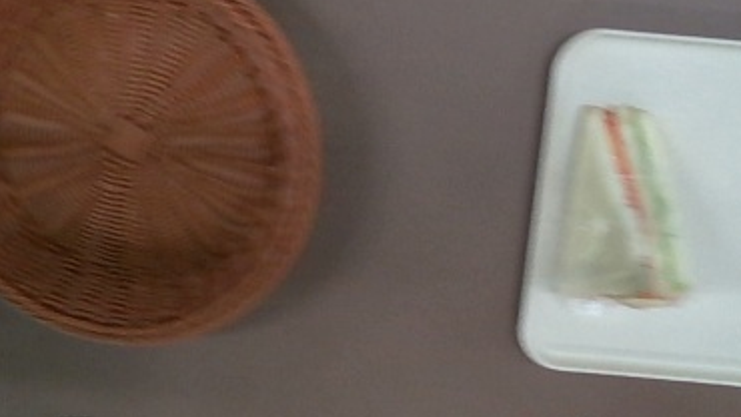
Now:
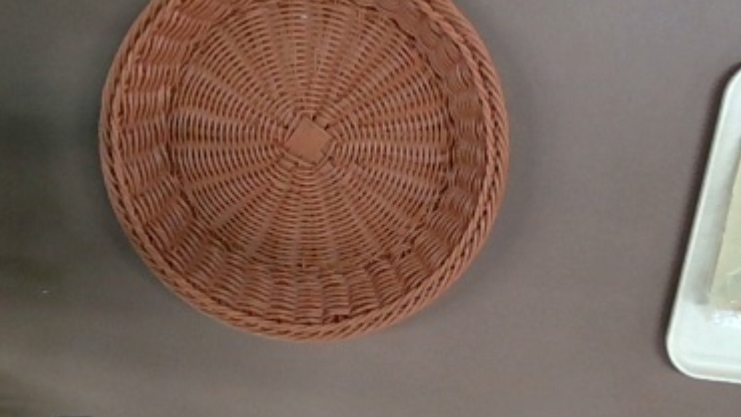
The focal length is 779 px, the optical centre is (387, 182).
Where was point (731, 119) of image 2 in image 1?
[566, 96]
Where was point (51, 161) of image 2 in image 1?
out of view
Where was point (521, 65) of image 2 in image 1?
[342, 52]
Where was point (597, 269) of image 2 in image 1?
[444, 260]
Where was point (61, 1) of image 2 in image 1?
out of view
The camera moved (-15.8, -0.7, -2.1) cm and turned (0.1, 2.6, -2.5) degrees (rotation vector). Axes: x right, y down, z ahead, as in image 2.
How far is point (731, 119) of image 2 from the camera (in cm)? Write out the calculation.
Match in image 1: (566, 96)
Lens distortion: small
Corrected for the turn = (566, 96) rotated by (-0.1, -2.6, 2.5) degrees = (533, 105)
Disparity in x = 533 − 731 = -198 px
Pixels from centre = 533 − 387 = 146 px
Depth = (focal length × move right − pixels from centre × move ahead) / disparity = (779 × (-15.8) − 146 × (-2.1)) / (-198) = (-12308.2 − (-306.6)) / (-198) = -12001.6 / (-198) = 60.6 cm
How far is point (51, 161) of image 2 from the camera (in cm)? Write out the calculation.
Match in image 1: out of view, so can't triangulate
Depth ≈ 62.0 cm
